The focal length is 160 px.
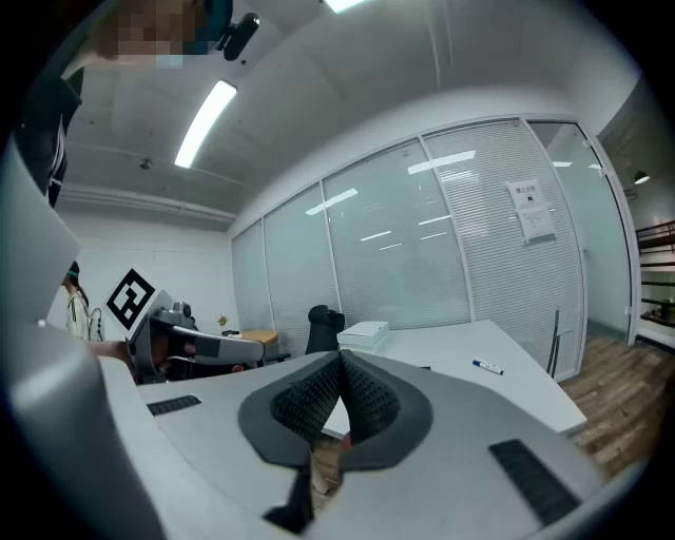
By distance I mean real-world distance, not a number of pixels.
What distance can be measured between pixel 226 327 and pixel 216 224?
214.8 centimetres

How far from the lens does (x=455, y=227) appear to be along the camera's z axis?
1.083 meters

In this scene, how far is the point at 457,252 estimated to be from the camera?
3.548ft

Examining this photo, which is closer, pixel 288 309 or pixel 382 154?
pixel 382 154

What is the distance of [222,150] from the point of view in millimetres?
2148

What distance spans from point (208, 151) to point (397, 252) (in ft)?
11.943

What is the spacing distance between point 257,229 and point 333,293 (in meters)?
1.744

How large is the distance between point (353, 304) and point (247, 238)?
2243 millimetres

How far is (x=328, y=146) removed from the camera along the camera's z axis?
1743 mm

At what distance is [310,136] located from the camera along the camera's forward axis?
75.39 inches

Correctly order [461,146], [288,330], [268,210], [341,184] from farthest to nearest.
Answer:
[268,210] → [288,330] → [341,184] → [461,146]

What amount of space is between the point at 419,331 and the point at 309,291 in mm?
1198

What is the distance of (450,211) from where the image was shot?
1098 millimetres

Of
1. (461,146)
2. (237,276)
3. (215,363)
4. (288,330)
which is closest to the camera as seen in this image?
(215,363)

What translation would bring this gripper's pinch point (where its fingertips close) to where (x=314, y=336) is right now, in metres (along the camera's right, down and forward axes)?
(-0.232, 0.596, 1.374)

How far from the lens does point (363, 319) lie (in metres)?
1.467

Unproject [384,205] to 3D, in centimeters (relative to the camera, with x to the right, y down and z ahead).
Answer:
(41.8, -60.7, 139.5)

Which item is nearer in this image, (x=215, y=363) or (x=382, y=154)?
(x=215, y=363)

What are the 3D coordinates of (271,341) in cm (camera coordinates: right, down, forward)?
(-75.9, 79.4, 163.0)

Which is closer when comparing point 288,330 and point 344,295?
point 344,295

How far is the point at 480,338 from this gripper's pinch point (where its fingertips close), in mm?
1071

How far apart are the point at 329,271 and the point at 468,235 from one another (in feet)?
4.302

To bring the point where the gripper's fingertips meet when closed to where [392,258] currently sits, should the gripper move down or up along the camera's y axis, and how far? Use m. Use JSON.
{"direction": "up", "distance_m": 0.153}

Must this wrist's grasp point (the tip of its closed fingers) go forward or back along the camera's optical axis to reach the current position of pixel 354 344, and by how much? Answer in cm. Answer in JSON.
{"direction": "forward", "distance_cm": 83.9}

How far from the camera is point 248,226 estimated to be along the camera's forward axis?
8.345ft

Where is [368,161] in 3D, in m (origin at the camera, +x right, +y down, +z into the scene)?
(0.308, -1.144, 1.484)

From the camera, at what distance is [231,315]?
2.630m
